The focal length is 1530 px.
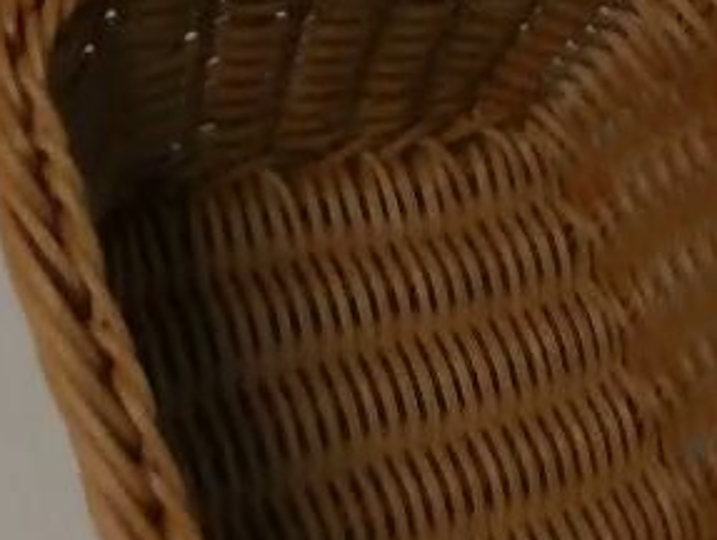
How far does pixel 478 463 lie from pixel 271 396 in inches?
2.11

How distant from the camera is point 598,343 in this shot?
0.387 metres

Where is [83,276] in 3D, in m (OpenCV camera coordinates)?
(-0.047, 0.001, 0.264)

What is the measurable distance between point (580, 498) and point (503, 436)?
2.5 cm

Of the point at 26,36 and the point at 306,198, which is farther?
the point at 306,198

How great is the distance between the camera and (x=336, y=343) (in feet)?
1.150

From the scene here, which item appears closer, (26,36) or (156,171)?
(26,36)

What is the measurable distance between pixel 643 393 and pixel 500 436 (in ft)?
0.151

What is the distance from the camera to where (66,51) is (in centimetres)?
29.6

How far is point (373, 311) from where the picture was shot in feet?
1.178

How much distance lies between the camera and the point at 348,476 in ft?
1.111

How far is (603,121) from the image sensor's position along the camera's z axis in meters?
0.395

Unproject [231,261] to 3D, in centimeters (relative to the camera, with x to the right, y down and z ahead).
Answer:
(-2.9, -0.2, 34.7)

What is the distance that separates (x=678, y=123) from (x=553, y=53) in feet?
0.116

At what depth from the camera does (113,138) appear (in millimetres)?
325

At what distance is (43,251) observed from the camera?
0.264m

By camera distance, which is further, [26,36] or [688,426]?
[688,426]

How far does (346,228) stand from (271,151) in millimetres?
25

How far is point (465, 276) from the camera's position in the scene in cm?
37.5

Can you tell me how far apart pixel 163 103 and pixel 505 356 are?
10.5 centimetres

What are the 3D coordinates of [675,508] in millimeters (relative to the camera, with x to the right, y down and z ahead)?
(79, 59, 378)
